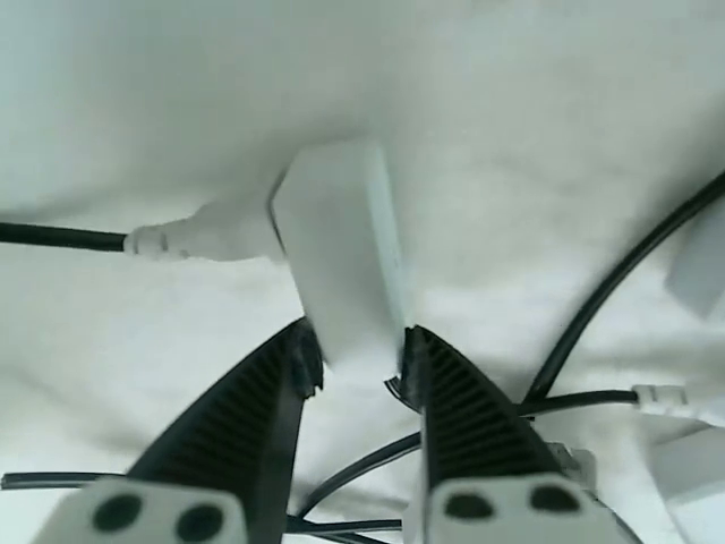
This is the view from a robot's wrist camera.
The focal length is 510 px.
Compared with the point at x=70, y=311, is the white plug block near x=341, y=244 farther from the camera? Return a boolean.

false

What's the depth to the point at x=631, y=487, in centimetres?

16.9 centimetres

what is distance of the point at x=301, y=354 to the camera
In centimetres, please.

11.6 centimetres

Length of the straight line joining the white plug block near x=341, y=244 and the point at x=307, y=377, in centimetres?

3.2 centimetres

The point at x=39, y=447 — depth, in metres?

0.163 metres

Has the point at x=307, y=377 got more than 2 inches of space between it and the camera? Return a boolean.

true

